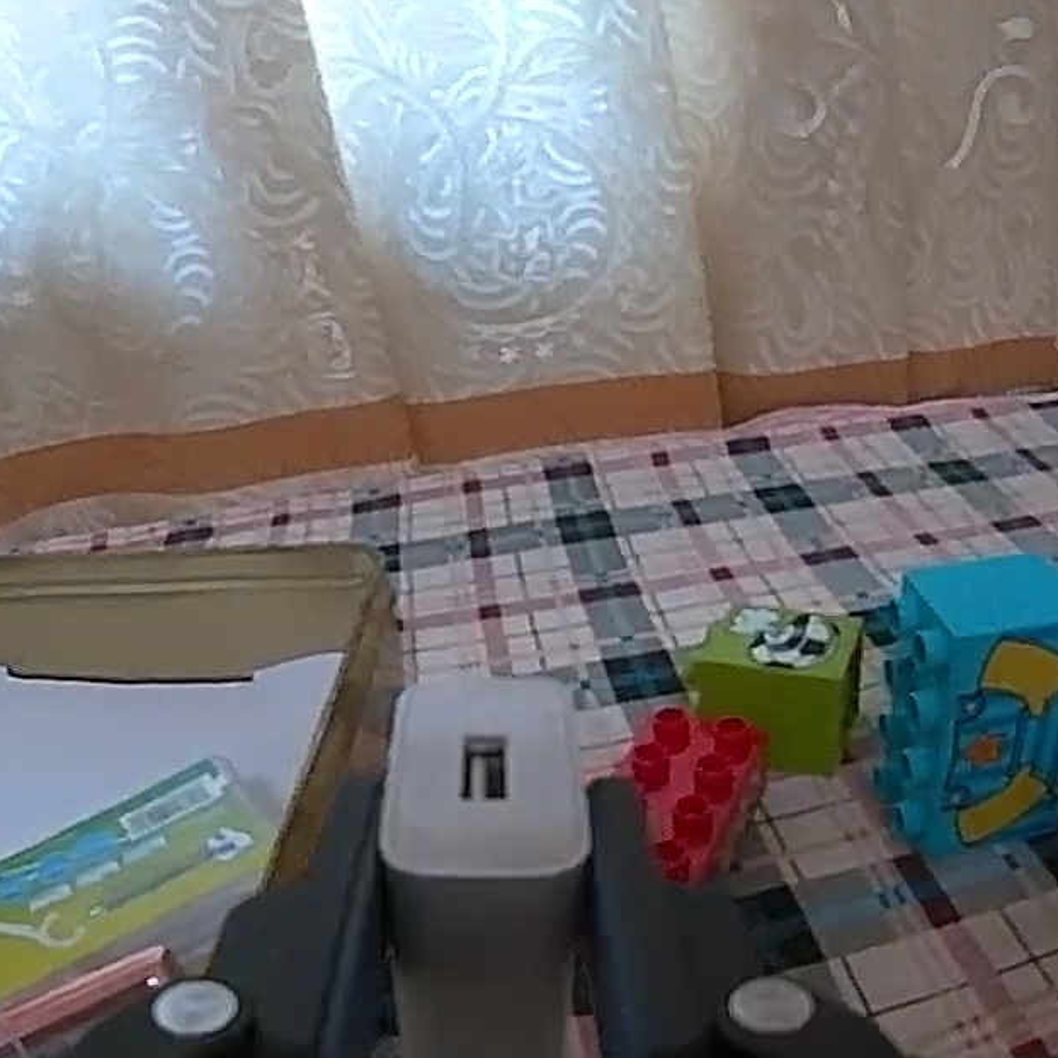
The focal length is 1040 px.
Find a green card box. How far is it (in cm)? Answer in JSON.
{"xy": [119, 883], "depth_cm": 19.9}
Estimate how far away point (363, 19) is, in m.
0.391
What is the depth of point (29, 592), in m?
0.325
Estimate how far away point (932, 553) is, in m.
0.357
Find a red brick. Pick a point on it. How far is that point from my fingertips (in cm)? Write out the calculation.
Where the fingertips would meet: at (479, 818), depth: about 13.1 cm
Red brick: at (696, 791), depth: about 23.3 cm
Ahead = object depth - fingertip depth = 23.3 - 13.1 = 10.2 cm
Right of the fingertips: about 5.0 cm
Down from the fingertips: about 2.2 cm
Total distance = sqrt(ahead^2 + right^2 + down^2) = sqrt(10.2^2 + 5.0^2 + 2.2^2) = 11.6 cm
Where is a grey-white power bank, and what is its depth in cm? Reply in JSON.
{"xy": [475, 883], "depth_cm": 10.3}
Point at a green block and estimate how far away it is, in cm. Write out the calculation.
Pixel: (774, 686)
Opposite edges: (682, 681), (860, 698)
Apparent size = sqrt((860 - 682)^2 + (698 - 681)^2) = 179 px
True size: about 4.7 cm
Distance = focal length * true size / apparent size = 1040 * 4.7 / 179 = 27.3 cm
